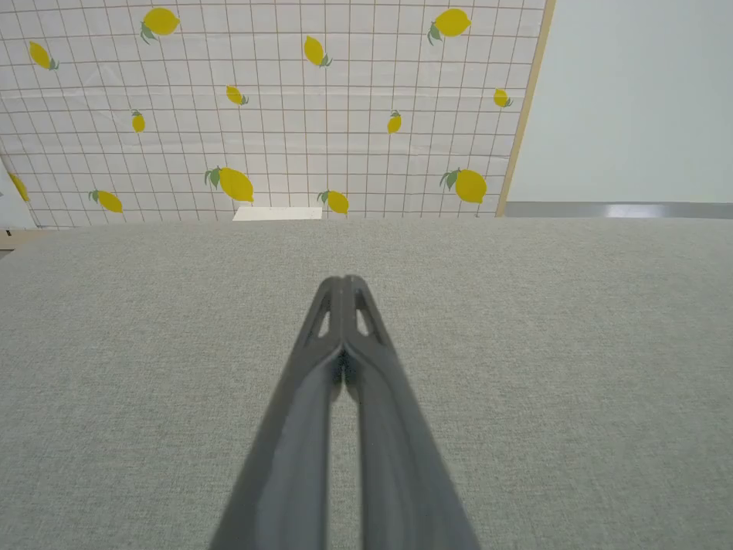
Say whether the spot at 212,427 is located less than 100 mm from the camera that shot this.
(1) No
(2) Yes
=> (1) No
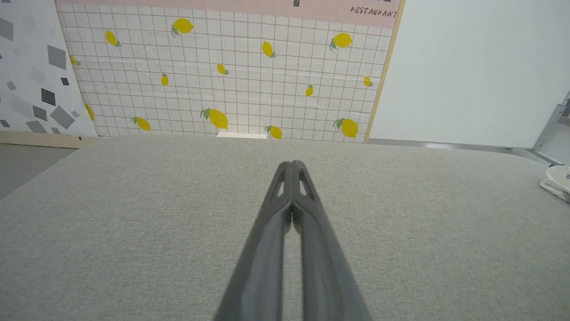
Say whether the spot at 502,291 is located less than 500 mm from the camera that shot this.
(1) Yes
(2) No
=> (1) Yes
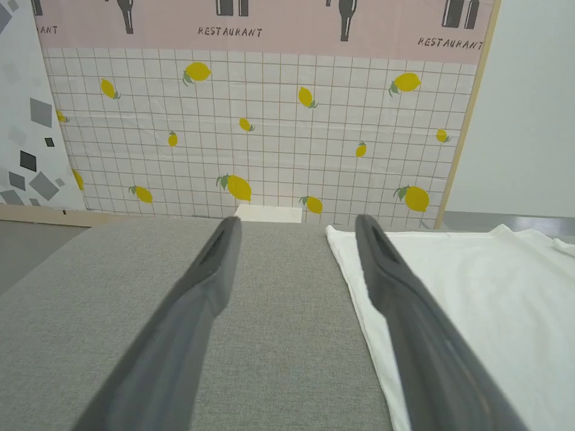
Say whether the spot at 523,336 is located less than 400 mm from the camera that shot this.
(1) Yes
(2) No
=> (1) Yes
